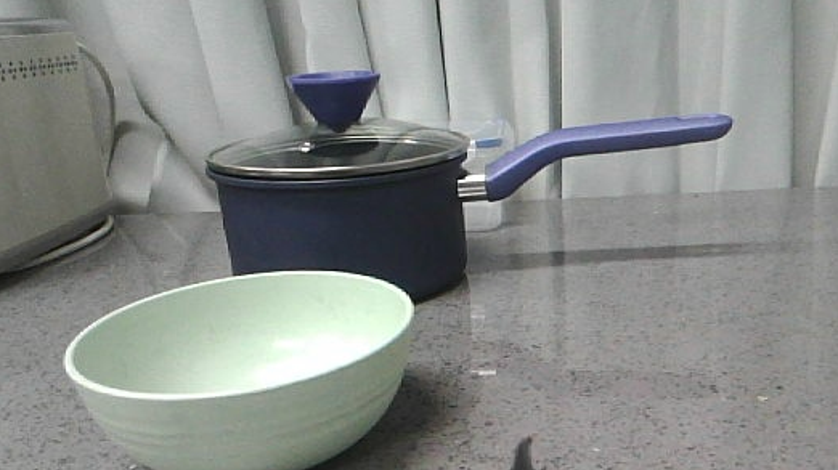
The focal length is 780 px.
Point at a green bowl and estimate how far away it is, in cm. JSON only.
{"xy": [196, 366], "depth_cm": 36.8}
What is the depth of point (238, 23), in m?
0.705
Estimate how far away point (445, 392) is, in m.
0.375
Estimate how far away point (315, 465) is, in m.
0.320
